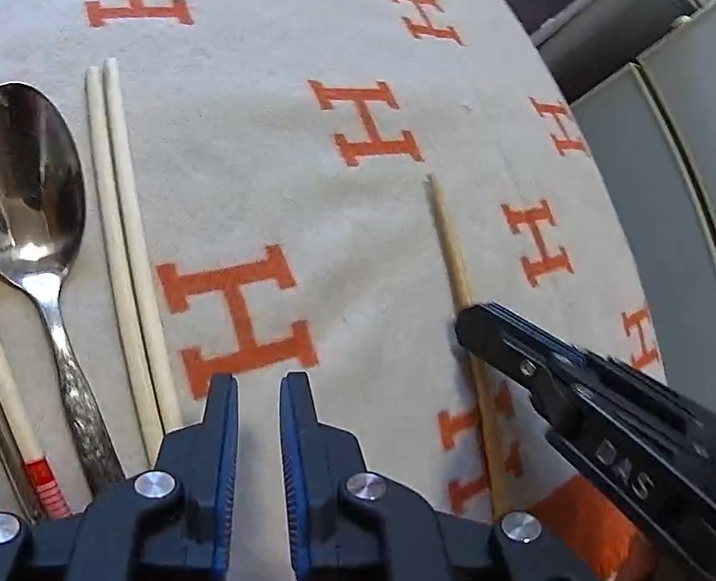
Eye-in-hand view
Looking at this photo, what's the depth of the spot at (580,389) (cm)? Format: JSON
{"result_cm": 14.6}
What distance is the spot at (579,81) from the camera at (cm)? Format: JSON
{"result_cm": 63.7}
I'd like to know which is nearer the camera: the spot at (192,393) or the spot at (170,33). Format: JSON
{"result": "spot at (192,393)"}
